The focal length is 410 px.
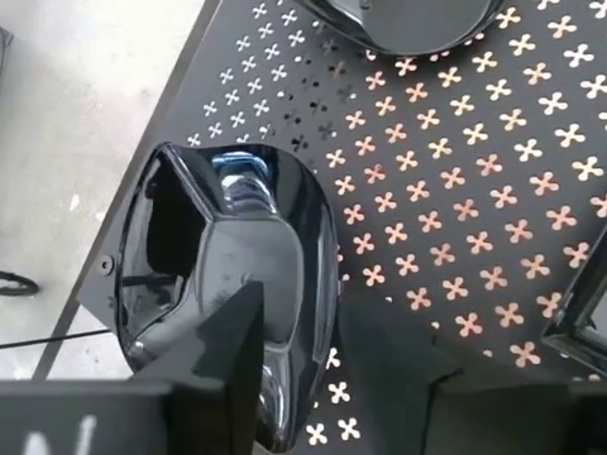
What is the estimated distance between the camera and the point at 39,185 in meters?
1.630

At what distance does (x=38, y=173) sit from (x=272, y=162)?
74.91 inches

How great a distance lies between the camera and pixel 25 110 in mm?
1756

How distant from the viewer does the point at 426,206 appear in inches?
5.25

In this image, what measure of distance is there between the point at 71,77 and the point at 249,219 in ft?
6.446

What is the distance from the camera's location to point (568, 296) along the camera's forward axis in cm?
11.3

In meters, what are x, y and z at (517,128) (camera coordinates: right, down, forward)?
(0.066, -0.031, 0.133)

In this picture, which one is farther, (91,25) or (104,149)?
(91,25)

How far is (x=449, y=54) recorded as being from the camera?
141mm

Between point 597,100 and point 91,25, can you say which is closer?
point 597,100

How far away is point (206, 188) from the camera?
12.3 cm

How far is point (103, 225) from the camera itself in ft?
4.777

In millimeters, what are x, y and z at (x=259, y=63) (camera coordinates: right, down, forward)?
(-18, -65, 163)

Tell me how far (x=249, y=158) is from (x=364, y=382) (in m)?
0.072

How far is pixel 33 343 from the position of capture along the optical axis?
143.8 centimetres

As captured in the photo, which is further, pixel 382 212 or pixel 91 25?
pixel 91 25

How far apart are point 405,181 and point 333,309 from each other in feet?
0.173
